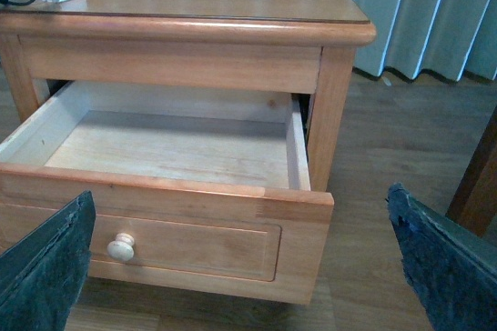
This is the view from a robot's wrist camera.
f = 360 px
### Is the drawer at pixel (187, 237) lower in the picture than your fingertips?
yes

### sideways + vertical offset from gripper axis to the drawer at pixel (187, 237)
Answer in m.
left by 0.025 / down by 0.191

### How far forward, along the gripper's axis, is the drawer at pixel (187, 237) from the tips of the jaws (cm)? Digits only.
15.6

